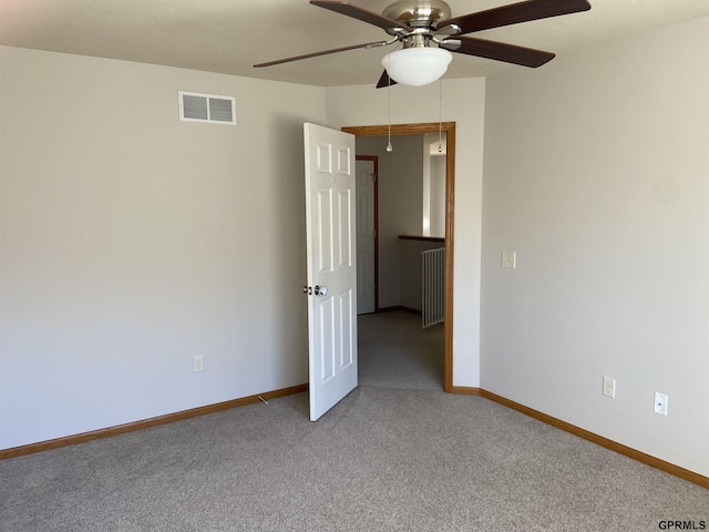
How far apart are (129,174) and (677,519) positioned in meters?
3.42

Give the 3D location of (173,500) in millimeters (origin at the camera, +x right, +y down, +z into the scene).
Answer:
(-887, 1147, 2424)

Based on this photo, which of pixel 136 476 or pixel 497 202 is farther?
pixel 497 202

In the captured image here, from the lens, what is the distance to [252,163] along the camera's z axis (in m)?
3.48

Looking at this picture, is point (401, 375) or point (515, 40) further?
point (401, 375)

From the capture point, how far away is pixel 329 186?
337 cm

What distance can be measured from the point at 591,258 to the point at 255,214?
7.26ft

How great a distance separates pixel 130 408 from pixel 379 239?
12.9 ft

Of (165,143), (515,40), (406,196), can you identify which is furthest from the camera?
(406,196)

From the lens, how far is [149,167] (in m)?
3.12

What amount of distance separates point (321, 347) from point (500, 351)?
129 cm

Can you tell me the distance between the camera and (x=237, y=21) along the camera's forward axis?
7.54 feet

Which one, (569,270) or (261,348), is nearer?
(569,270)

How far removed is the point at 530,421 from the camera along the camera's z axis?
3.27 metres

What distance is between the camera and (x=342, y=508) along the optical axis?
7.70ft

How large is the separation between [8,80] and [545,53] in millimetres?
2747

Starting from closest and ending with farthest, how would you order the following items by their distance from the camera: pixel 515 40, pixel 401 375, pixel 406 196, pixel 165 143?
pixel 515 40 → pixel 165 143 → pixel 401 375 → pixel 406 196

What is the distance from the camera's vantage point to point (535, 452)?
2.85 meters

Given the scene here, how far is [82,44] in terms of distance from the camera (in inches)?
105

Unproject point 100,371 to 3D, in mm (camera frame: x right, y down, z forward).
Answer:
(-1583, 659, 3082)

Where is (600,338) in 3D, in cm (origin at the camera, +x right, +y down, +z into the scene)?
(145, 43, 290)

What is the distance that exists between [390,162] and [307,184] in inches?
137

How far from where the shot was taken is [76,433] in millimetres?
3037
